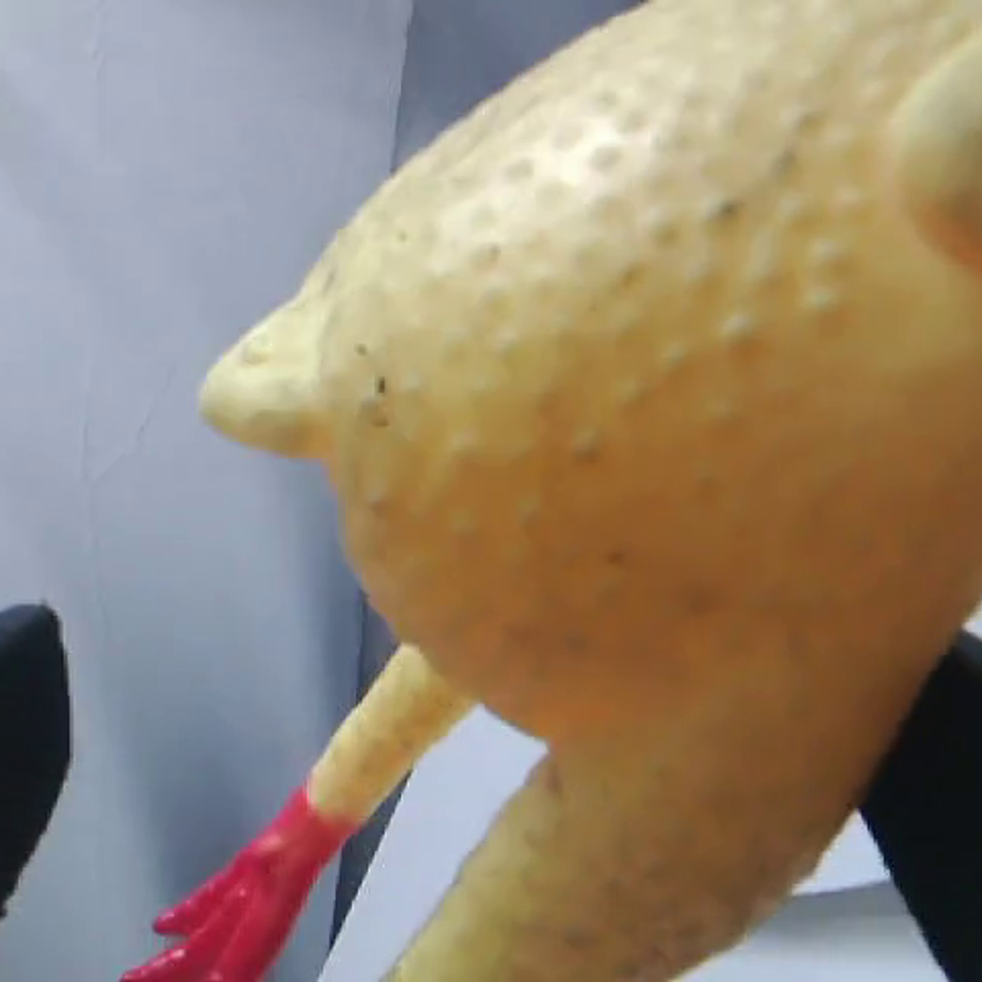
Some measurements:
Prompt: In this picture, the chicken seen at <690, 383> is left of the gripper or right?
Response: Right, that's it.

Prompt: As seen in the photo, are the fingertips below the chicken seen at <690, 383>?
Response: Yes.

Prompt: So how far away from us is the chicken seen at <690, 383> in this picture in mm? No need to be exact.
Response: It's about 73 millimetres away.

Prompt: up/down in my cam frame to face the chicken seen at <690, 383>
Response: Nudge it up.

